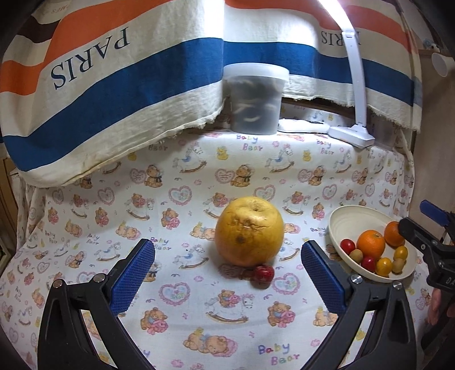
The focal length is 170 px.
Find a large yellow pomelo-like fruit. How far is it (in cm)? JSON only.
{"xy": [250, 228], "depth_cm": 18.1}
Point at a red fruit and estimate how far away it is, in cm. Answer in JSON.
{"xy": [264, 273], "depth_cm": 17.7}
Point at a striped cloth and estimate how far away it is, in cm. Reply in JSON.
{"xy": [98, 80], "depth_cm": 14.0}
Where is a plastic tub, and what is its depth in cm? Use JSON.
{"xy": [256, 85], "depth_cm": 20.9}
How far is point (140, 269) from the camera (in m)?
0.085
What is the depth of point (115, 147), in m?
0.174
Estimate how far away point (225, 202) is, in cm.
27.6
